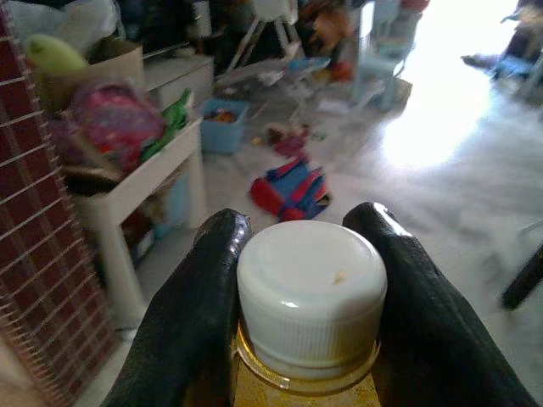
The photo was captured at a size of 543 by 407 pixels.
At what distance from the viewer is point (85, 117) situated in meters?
0.71

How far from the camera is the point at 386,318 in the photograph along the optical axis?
0.07 meters

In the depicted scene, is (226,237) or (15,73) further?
(15,73)

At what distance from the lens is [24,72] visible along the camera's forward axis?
445 mm

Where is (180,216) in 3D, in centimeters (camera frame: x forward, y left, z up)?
(113.3, 30.0, -5.4)

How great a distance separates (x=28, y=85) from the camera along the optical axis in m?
0.45

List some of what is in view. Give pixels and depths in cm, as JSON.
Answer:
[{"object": "bottle", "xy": [307, 340], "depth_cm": 5.8}]

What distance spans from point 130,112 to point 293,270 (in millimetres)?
813

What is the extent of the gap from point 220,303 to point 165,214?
3.300ft

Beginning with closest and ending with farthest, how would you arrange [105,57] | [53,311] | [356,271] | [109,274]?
[356,271]
[53,311]
[109,274]
[105,57]

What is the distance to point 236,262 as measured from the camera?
2.74 inches

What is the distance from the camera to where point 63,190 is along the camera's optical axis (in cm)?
55.2

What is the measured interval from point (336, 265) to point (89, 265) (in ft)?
2.33

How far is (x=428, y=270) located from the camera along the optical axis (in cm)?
6.6

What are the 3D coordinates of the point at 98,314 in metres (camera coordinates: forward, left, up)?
(0.724, 0.363, -0.239)

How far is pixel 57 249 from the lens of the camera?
1.872 ft

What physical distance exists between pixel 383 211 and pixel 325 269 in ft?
0.12

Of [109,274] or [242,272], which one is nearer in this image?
[242,272]
